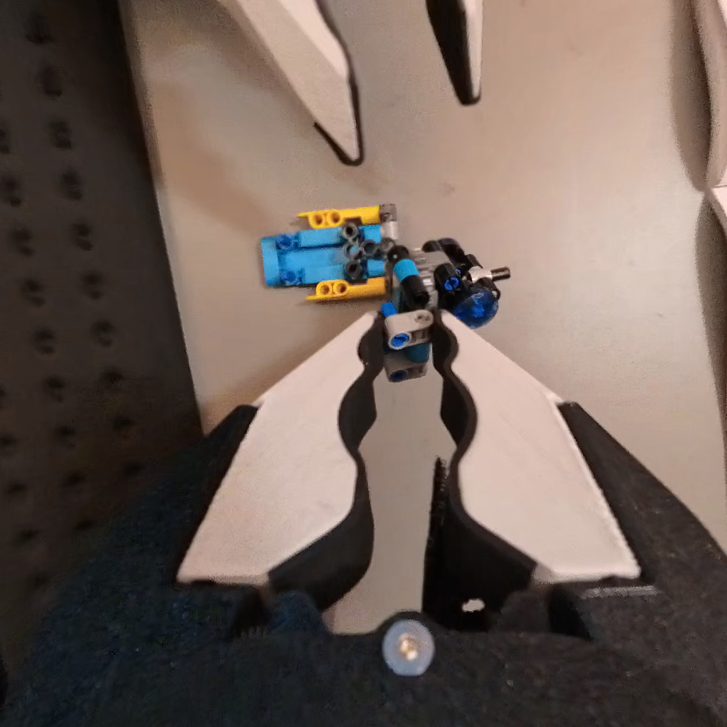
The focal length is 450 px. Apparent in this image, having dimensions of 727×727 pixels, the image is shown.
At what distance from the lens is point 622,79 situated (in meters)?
0.195

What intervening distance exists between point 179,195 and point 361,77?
10.2cm

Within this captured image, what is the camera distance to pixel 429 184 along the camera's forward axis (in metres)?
0.210

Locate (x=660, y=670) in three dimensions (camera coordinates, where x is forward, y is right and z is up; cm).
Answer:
(4.9, 3.5, -3.6)

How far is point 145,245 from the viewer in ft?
0.715

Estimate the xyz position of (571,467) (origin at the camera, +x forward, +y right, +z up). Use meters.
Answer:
(0.076, 0.037, -0.018)

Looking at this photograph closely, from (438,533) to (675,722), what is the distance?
18.9 cm

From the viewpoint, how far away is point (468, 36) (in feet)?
0.407

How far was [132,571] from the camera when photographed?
68 mm

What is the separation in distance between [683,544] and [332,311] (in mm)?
179

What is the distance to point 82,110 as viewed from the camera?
205 mm

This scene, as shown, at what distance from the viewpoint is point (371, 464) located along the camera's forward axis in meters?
0.226

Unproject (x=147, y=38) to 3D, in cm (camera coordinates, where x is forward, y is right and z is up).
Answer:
(21.9, -9.7, 15.0)

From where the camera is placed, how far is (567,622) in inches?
2.29

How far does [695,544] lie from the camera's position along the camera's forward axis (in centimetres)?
6.1

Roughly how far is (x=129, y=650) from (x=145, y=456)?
0.564 feet
